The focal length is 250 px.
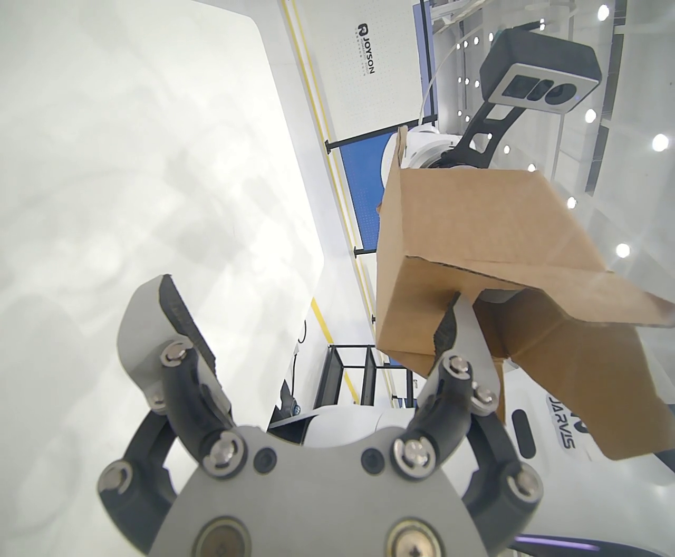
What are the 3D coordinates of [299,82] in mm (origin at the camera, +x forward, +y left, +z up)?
(2374, 225, 1952)

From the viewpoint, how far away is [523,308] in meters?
0.137

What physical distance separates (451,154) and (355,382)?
3.020m

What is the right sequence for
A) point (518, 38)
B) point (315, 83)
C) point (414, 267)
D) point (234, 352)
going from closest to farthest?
1. point (414, 267)
2. point (518, 38)
3. point (234, 352)
4. point (315, 83)

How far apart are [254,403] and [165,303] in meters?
0.379

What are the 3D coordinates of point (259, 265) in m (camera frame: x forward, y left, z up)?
(0.453, 0.113, 0.032)

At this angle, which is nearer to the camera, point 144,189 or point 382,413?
point 144,189

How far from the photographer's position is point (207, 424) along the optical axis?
2.52 inches

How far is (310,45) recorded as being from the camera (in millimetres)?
2331

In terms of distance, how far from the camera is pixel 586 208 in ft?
12.664

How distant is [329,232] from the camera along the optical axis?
2.800m

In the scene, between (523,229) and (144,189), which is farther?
(144,189)

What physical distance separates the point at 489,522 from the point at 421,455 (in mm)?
23

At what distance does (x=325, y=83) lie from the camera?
8.192 ft

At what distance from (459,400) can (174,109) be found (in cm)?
39.5

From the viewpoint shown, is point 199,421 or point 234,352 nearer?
point 199,421

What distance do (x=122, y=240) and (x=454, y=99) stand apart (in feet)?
23.124

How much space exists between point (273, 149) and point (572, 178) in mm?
5803

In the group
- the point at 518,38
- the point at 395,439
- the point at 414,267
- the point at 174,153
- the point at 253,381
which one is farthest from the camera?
the point at 253,381

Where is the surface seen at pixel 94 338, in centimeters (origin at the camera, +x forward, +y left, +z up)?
(19.7, 18.6, -4.5)

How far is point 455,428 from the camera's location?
6.5cm

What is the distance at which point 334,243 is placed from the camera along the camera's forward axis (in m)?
2.947

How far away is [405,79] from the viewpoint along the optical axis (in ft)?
7.627
